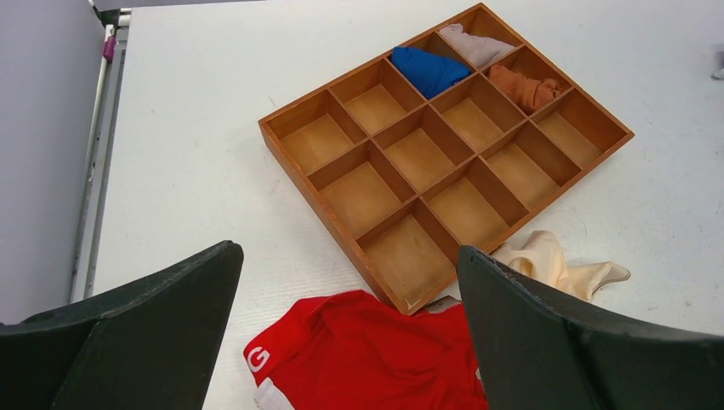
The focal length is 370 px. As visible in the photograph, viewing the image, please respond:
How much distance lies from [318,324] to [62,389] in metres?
0.300

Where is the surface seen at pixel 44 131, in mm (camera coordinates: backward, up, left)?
(-413, 88, 357)

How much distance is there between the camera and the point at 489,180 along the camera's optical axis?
0.404 m

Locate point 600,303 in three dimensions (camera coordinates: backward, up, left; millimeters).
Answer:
(-389, -100, -256)

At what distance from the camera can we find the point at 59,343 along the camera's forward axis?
0.061 m

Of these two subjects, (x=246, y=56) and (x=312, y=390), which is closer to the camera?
(x=312, y=390)

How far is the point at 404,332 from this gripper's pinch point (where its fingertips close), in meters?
0.203

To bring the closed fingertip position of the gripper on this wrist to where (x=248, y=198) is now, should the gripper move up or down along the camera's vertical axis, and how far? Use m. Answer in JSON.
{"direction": "up", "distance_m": 0.030}

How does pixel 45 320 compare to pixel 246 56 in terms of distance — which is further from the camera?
pixel 246 56

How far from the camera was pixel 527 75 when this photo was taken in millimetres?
482

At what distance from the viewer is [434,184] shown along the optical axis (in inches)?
15.16

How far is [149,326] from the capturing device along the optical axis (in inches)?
3.42

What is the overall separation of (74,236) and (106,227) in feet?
0.236

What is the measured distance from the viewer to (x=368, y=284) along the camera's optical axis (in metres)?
0.386

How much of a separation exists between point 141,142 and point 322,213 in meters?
0.251

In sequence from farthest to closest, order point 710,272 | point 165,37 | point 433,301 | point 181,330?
point 165,37 > point 710,272 > point 433,301 > point 181,330

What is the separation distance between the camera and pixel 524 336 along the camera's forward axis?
0.286ft

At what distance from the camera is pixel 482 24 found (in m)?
0.498

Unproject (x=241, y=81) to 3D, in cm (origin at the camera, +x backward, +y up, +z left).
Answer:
(-48.9, 17.0, 15.8)

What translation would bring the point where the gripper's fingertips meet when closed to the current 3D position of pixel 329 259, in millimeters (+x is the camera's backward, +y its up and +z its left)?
(-249, -36, 28)

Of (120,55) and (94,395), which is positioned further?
(120,55)

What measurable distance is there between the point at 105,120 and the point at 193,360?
0.499m

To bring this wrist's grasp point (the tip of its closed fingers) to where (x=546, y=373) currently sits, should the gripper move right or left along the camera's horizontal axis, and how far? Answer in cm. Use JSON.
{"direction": "right", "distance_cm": 4.4}

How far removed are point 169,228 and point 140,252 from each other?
38mm

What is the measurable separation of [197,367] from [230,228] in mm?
311

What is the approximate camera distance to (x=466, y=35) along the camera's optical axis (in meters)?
0.480

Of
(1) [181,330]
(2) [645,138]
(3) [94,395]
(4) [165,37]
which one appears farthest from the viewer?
(4) [165,37]
